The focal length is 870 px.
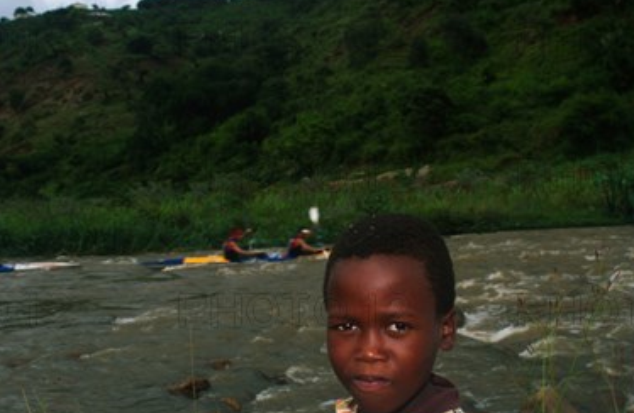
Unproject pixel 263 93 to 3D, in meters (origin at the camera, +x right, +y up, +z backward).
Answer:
(-2.89, 6.11, -47.24)

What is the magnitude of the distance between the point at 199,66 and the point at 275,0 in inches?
1128

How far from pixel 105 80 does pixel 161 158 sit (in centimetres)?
1675

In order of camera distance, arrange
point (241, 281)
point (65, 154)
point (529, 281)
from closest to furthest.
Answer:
point (529, 281)
point (241, 281)
point (65, 154)

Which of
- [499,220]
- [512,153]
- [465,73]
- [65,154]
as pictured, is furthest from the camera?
[65,154]

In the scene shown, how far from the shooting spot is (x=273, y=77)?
163ft

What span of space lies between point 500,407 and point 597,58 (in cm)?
3092

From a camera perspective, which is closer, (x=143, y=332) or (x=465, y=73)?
(x=143, y=332)

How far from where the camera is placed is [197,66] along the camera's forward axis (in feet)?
177

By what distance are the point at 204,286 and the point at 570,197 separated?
9315 mm

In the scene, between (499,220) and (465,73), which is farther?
(465,73)

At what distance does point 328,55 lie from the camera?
5025 cm

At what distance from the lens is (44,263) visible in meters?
17.3

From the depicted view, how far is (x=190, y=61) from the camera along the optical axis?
61.6 metres

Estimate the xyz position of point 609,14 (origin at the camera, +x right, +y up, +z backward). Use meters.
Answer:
(12.65, 8.33, -37.27)

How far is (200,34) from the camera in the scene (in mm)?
67824

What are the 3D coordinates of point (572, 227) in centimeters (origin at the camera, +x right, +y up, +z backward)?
(512, -43, -1728)

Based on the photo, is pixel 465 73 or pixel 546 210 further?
pixel 465 73

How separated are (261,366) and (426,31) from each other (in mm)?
39153

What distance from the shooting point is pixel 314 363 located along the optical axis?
312 inches

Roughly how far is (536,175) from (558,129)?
582cm

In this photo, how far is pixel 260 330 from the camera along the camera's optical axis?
9644 millimetres

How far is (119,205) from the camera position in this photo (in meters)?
24.4
